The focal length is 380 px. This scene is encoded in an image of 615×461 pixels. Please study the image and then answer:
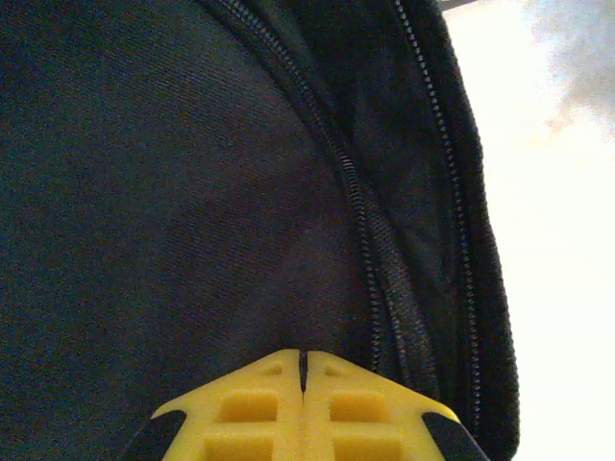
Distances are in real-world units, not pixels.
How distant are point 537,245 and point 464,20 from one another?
0.343ft

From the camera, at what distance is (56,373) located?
11.4 centimetres

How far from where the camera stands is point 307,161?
124mm

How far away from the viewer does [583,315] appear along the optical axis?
0.174 meters

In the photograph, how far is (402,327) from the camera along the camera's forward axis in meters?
0.109

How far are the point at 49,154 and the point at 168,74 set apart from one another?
4.4cm

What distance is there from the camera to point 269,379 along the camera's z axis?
7.6cm

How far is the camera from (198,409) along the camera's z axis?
0.212ft

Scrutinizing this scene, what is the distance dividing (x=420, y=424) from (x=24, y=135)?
0.132 m

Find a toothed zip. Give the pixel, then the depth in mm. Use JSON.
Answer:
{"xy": [359, 221], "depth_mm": 117}

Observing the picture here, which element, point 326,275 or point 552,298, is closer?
point 326,275

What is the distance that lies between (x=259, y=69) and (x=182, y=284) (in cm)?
7.4

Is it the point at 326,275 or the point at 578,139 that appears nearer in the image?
the point at 326,275

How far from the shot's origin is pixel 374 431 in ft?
0.194

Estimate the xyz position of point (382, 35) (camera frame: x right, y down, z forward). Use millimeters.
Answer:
(22, -52, 99)

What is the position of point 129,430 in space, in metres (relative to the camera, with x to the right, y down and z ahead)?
(-0.054, 0.062, 0.117)

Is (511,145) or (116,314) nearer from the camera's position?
(116,314)

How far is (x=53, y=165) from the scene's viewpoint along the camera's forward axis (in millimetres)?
116
